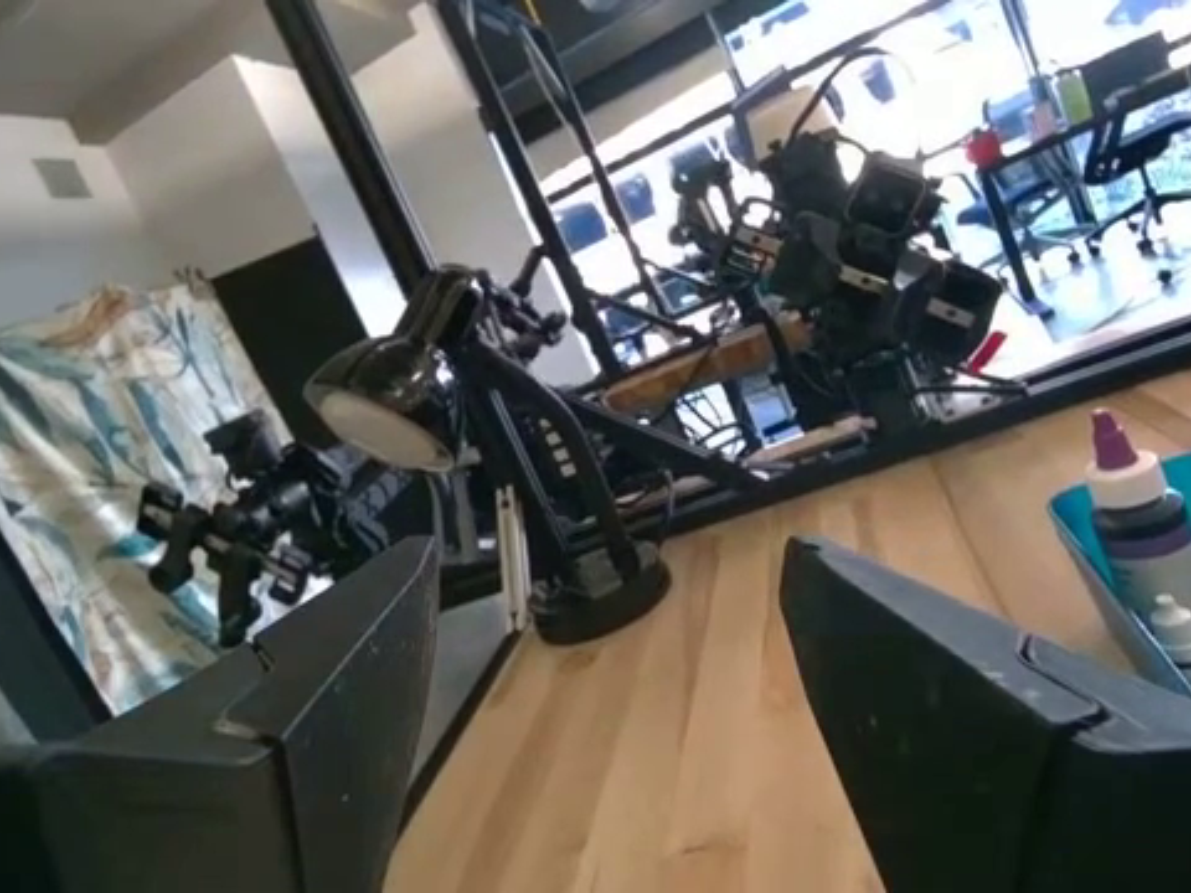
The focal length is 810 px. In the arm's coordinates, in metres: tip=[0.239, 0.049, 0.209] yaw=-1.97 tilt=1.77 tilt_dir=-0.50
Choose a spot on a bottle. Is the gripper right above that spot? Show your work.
Bottle: at (1147, 542)
Where the gripper would land: below the image
Offset right in the image ~ 0.189 m
Offset up in the image ~ 0.223 m
Image right, in the arm's axes = (cos(yaw), sin(yaw)) = (cos(-1.97), sin(-1.97)) = (-0.389, -0.921)
Image up, in the arm's axes = (-sin(yaw), cos(yaw)) = (0.921, -0.389)
Move = offset right * image right + offset up * image up = 0.189 * (-0.389, -0.921) + 0.223 * (0.921, -0.389) = (0.132, -0.261) m
Target = tip + move = (0.239, 0.049) + (0.132, -0.261) = (0.371, -0.212) m
Distance to move = sqrt(0.132**2 + (-0.261)**2) = 0.292 m
Lined up (within 0.02 m)? 0.292 >= 0.02, so no
